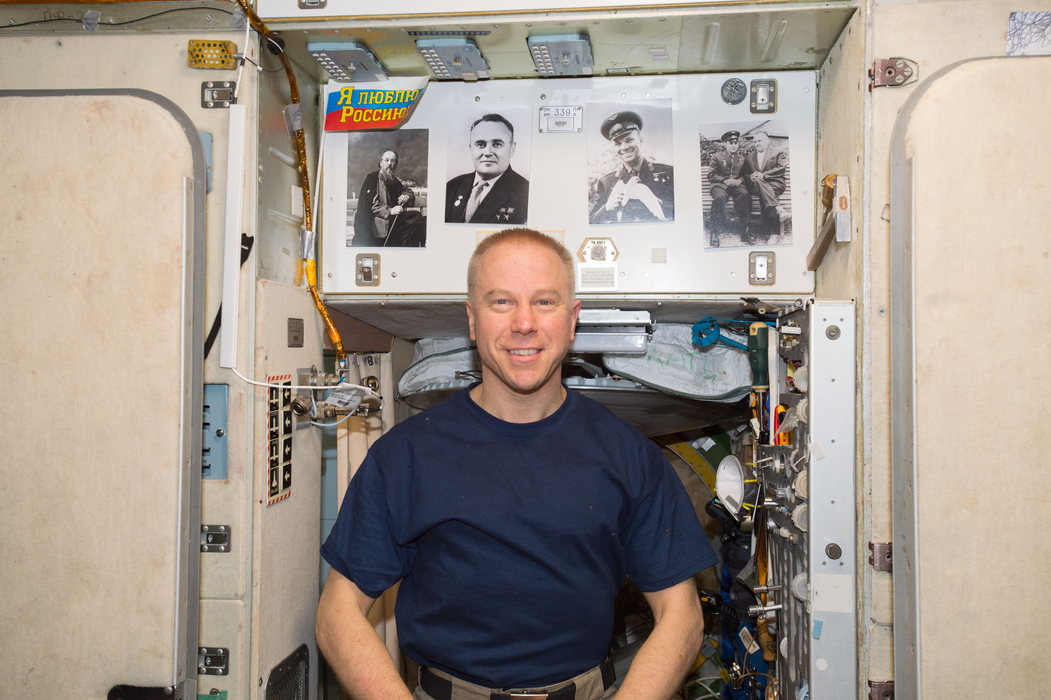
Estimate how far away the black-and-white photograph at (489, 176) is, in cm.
125.4
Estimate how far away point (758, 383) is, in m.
1.122
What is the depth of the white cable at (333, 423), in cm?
123.0
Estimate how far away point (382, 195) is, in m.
1.267
